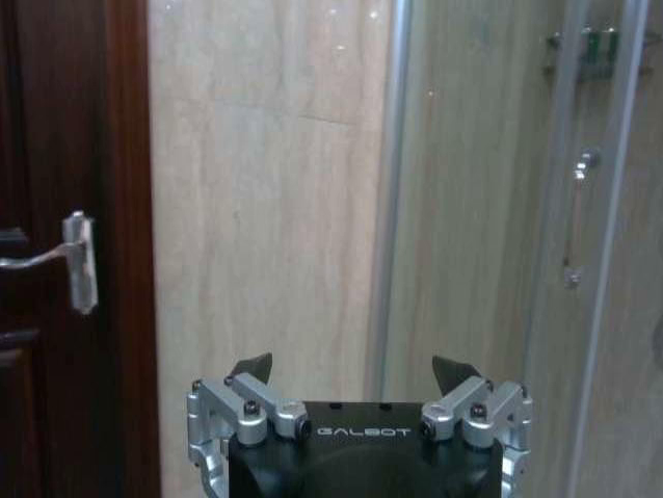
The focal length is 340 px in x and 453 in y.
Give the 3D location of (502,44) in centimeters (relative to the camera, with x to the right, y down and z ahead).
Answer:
(30.1, -27.1, 59.2)

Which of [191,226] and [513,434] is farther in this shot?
[191,226]

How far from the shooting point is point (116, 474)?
653mm

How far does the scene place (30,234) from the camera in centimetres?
60.9

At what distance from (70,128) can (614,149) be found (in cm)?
88.8

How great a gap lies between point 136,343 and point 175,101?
13.12 inches

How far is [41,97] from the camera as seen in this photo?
1.933 feet

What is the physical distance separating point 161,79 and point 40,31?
7.95 inches

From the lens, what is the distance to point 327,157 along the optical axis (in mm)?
763

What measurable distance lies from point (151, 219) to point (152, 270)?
0.225ft

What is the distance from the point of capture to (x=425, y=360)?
0.745 metres

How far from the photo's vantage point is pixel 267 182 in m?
0.704

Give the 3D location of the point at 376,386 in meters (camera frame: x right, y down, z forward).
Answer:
(0.117, 0.265, 0.869)

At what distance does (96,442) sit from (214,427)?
749mm

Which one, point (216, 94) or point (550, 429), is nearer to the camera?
point (550, 429)

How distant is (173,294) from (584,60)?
0.742 metres

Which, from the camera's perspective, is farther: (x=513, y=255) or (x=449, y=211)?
(x=449, y=211)

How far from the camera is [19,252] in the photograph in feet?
1.984

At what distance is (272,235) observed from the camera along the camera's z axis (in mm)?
724

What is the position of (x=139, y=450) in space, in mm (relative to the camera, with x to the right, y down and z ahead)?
(-364, 287, 642)

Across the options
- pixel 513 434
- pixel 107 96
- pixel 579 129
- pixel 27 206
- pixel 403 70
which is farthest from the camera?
pixel 403 70

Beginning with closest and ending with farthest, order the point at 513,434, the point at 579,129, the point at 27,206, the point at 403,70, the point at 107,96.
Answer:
the point at 513,434 → the point at 579,129 → the point at 107,96 → the point at 27,206 → the point at 403,70

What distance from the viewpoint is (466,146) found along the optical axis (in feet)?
2.156
